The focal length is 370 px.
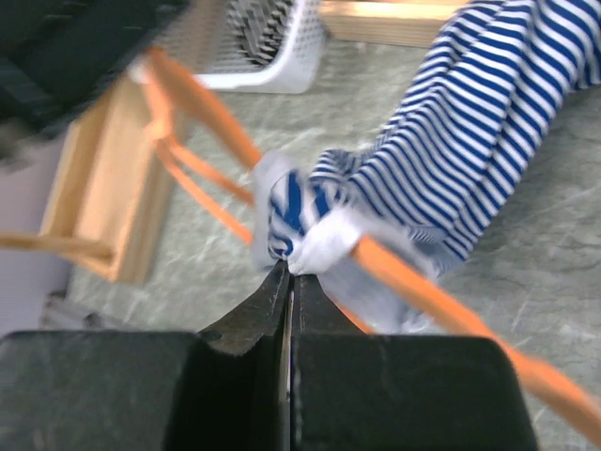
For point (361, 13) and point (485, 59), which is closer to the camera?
point (485, 59)

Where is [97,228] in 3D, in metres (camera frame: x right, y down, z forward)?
(-0.367, 0.009, 0.638)

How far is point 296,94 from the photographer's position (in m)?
0.48

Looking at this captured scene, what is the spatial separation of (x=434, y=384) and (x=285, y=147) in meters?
0.46

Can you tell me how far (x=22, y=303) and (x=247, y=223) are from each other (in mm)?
490

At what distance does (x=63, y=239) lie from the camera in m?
0.56

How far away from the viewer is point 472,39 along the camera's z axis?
31.6 cm

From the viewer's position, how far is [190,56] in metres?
0.54

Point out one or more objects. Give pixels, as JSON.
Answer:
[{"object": "orange plastic hanger", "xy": [192, 94]}]

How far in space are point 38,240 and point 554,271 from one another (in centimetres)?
63.3

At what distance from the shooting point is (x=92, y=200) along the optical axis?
25.97 inches

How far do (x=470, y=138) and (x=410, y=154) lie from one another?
2.08 inches

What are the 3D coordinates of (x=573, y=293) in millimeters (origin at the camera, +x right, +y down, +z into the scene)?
(221, 58, 303)

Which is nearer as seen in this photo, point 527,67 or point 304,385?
point 304,385

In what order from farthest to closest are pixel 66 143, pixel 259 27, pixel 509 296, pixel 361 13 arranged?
pixel 66 143 > pixel 259 27 > pixel 361 13 > pixel 509 296

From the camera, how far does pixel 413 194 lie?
28.3cm

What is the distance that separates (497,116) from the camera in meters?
0.28

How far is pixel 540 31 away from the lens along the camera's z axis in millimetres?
284
